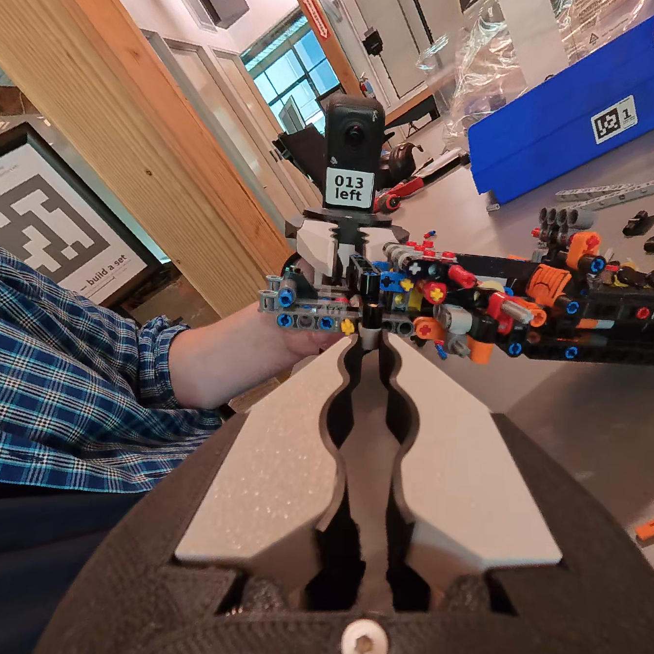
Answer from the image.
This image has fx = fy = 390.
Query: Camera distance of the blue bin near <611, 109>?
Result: 16.5 in
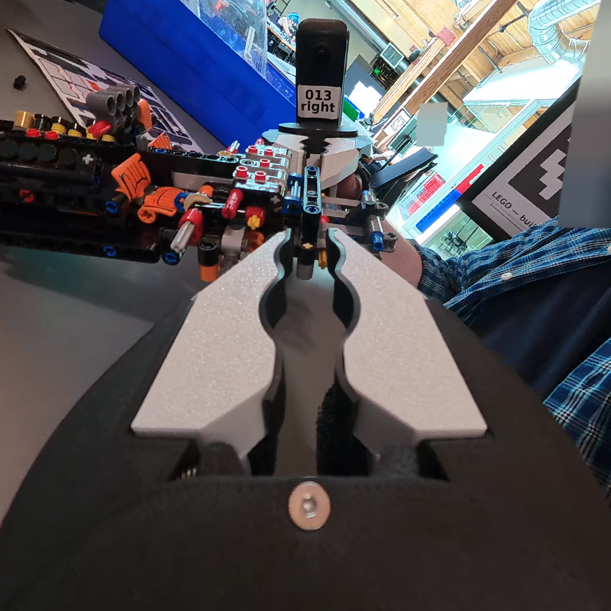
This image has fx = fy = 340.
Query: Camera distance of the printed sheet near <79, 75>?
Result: 12.1 in
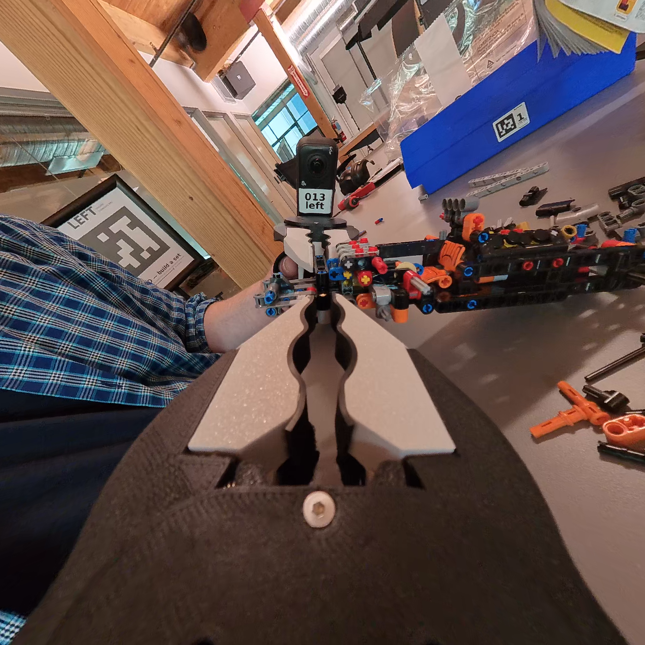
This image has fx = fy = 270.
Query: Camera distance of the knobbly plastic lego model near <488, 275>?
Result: 5.9 in
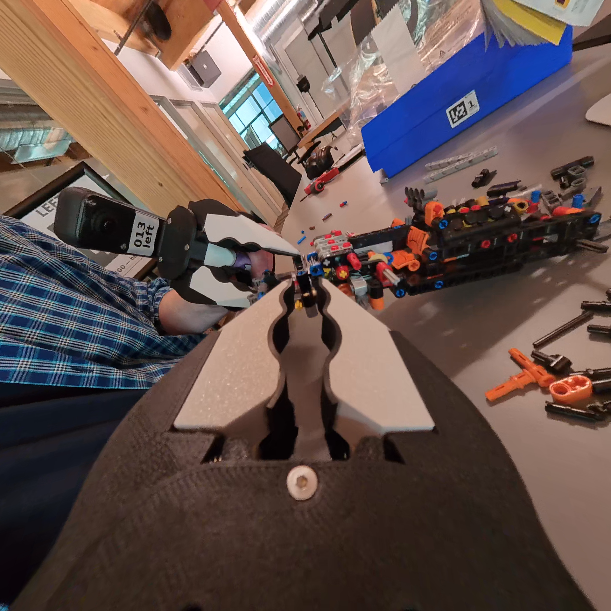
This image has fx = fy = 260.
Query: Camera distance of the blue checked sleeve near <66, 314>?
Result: 10.5 in
